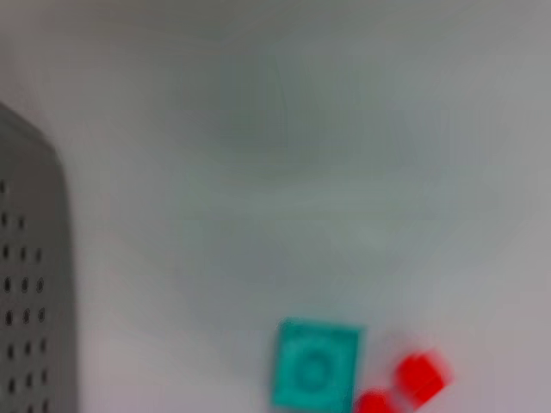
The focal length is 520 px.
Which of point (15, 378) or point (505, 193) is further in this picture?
point (505, 193)

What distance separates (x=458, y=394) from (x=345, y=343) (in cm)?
5.1

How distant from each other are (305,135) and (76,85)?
108 millimetres

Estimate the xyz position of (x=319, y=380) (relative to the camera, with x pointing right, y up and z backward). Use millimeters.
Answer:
(20, -69, -212)

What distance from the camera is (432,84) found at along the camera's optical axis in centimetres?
23.0

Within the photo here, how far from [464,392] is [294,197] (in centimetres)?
10.6

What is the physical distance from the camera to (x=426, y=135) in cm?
22.8

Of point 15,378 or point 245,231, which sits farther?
point 245,231

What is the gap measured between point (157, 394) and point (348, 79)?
0.16 m

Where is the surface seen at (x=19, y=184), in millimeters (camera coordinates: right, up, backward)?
(-83, 8, -176)

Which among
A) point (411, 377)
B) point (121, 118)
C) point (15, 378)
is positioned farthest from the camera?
point (121, 118)

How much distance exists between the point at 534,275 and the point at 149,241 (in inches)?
6.42

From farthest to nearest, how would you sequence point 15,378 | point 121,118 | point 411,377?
1. point 121,118
2. point 411,377
3. point 15,378

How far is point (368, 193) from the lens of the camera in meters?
0.23

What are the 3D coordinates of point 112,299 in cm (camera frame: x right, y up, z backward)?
(-6.8, -3.9, -23.0)

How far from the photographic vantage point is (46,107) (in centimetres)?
24.3

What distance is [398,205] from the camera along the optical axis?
0.739 ft

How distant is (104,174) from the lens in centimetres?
23.8

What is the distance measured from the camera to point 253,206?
0.23 meters

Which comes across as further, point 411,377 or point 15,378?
point 411,377

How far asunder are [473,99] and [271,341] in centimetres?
13.5

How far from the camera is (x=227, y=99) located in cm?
23.8

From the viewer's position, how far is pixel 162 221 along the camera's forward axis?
0.764 ft
